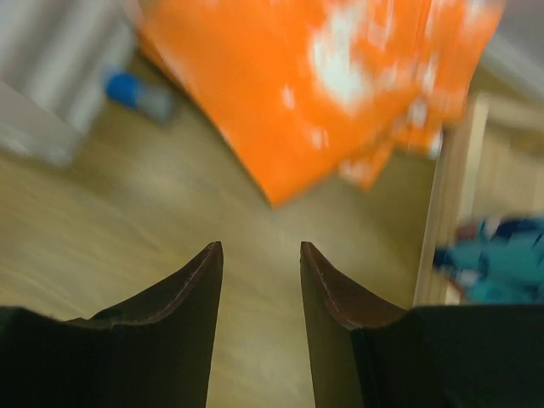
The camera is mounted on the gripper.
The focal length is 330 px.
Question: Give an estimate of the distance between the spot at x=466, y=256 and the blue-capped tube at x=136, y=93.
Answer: 0.333 meters.

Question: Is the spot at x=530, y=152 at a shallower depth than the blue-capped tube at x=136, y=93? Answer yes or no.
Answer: No.

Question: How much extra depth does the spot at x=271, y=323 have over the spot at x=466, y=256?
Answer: 0.064 meters.

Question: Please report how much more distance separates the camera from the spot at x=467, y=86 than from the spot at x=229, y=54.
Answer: 0.055 meters.

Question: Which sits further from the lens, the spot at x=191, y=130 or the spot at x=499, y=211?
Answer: The spot at x=499, y=211.

